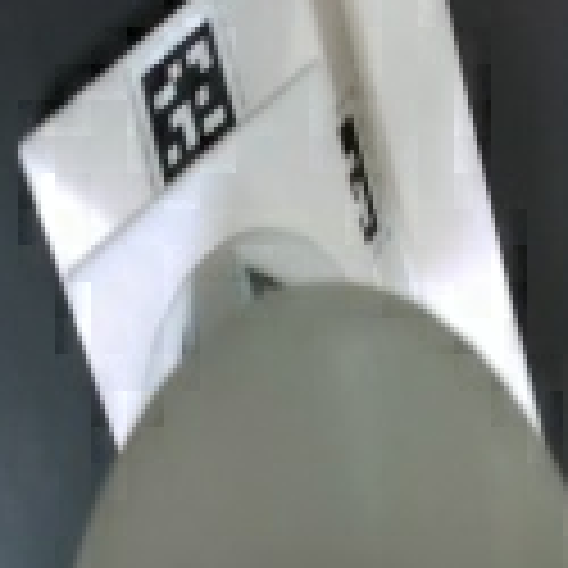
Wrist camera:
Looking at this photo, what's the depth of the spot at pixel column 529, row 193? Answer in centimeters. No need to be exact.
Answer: 21 centimetres
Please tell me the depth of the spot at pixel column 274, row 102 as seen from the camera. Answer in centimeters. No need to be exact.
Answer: 14 centimetres
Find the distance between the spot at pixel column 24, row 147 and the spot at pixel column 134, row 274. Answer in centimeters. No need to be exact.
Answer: 6 centimetres
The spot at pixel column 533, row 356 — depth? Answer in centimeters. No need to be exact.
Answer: 22 centimetres
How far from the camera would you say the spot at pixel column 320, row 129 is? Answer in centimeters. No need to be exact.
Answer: 14 centimetres
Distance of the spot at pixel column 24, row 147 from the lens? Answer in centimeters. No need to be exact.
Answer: 18 centimetres
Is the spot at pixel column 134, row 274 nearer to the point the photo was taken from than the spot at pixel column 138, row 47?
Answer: Yes
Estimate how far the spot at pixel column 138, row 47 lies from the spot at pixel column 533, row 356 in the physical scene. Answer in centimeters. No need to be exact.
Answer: 13 centimetres
